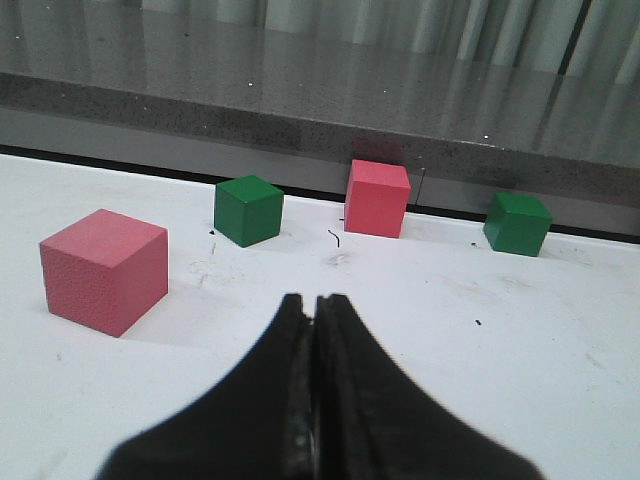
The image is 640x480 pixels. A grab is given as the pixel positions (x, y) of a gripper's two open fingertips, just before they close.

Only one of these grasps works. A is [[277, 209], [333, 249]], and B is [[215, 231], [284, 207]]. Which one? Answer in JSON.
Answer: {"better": "B", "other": "slips"}

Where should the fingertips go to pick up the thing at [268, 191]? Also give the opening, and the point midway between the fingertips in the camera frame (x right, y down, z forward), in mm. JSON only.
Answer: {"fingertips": [[209, 227], [285, 208]], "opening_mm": 89, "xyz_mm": [-70, -1, 482]}

